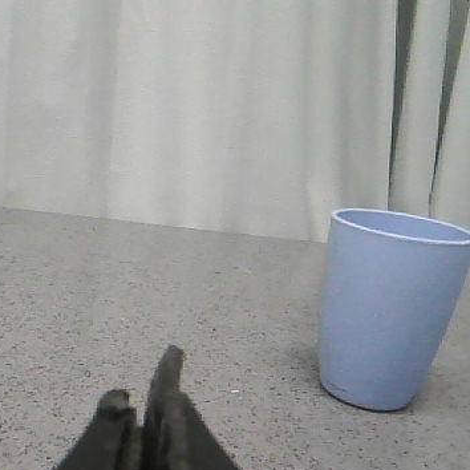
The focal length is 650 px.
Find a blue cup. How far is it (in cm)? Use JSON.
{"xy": [397, 266], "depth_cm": 33.9}
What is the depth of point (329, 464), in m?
0.319
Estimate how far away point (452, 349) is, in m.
0.491
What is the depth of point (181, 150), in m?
0.756
